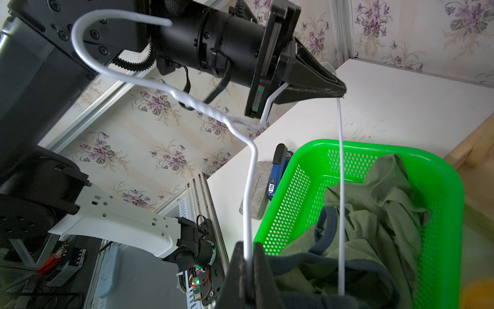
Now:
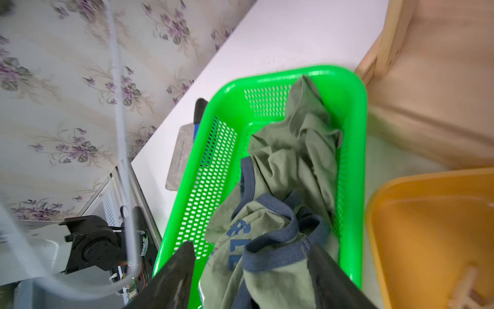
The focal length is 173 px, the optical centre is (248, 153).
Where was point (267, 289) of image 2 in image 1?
out of view
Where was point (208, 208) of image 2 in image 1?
[280, 242]
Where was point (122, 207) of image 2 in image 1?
[198, 216]
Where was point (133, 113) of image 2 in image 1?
[218, 141]
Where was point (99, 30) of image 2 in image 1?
[218, 82]
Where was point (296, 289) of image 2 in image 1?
out of view
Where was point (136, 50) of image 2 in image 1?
[236, 96]
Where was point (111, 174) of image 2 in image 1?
[188, 184]
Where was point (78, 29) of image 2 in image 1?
[206, 81]
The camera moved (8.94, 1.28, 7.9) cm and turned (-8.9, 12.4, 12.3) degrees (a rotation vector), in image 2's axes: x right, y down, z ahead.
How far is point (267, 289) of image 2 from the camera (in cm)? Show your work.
Same point in image 1: out of view, so can't triangulate
Depth by eye ≈ 16.3 cm
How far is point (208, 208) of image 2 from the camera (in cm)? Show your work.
Same point in image 1: (280, 242)
Lens distortion: small, but non-square pixels can throw off triangulation
Depth by eye ≈ 32.5 cm
